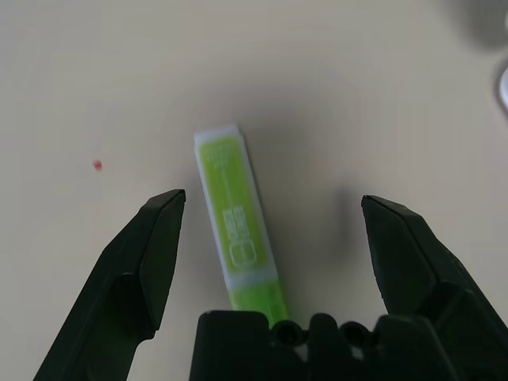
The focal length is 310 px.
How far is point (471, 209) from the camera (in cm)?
14.9
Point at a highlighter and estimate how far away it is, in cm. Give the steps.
Location: (236, 217)
Edges: (213, 234), (263, 221)
Span in the image = sqrt((263 - 213)^2 + (234 - 221)^2) = 52 px
Actual span: about 2.5 cm
Depth = focal length * actual span / span in the image = 310 * 2.5 / 52 = 14.9 cm
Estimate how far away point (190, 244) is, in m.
0.16
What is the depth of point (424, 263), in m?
0.08
